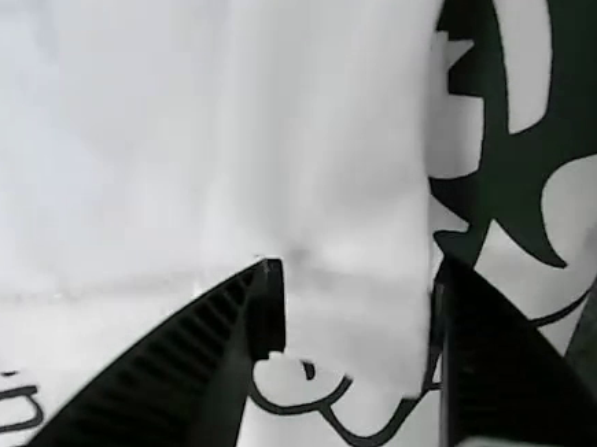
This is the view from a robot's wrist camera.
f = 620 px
Operator: Nearer to camera: point 449,306, or point 515,285? Use a full sentence.
Robot: Of point 515,285 and point 449,306, the one nearer the lens is point 449,306.
Operator: In this picture, how far from the camera is point 511,191? In cm, please. A rough figure will do. Use a full sentence.
Robot: Relative to the camera, point 511,191 sits at a depth of 13 cm.
Operator: Which one's nearer, point 575,50 or point 102,399? Use a full sentence.
Robot: Weighing point 575,50 against point 102,399 for camera distance, the nearer is point 102,399.
Operator: What's the depth to point 581,165? In cm, please. A rough figure will do. Use a full sentence.
Robot: Along the camera's viewing axis, point 581,165 is 13 cm out.
Operator: Measure how far point 102,399 and point 449,306 are from each other. In cm, please. A rough figure will do. Use a full sentence.
Robot: Measured in 3D, the distance from point 102,399 to point 449,306 is 6 cm.
